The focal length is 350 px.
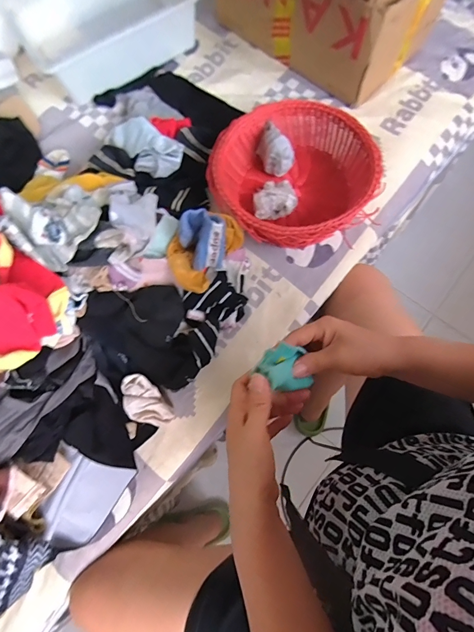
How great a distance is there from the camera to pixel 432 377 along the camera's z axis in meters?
0.377

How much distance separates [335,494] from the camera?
1.333ft

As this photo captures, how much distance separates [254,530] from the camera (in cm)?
30.3

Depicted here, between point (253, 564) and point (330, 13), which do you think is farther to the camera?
point (330, 13)

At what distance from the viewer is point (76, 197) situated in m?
0.538

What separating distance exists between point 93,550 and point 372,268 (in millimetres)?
657

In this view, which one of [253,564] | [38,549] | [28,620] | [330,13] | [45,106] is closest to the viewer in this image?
[253,564]

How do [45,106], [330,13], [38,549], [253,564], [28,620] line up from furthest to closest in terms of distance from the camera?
1. [45,106]
2. [330,13]
3. [28,620]
4. [38,549]
5. [253,564]

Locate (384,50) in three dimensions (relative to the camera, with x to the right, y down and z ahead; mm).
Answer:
(286, -516, 686)

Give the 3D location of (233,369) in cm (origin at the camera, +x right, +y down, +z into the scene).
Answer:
(-0.7, 9.1, 60.1)

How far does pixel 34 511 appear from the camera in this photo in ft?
1.536

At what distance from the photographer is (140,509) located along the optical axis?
0.543 m

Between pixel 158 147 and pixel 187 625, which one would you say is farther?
pixel 158 147

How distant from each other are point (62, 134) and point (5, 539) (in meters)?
0.713

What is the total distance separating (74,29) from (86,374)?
0.849 metres

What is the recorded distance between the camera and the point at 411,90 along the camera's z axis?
74.4 cm

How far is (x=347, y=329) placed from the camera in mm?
387

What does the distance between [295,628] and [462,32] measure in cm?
115.0

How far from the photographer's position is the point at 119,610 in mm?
474

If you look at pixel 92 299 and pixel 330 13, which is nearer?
pixel 92 299

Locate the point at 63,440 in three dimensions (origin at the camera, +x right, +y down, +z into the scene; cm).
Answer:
(-24.6, 17.6, 50.0)

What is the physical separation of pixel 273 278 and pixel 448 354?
33.2 centimetres

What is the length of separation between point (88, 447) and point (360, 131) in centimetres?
66.4
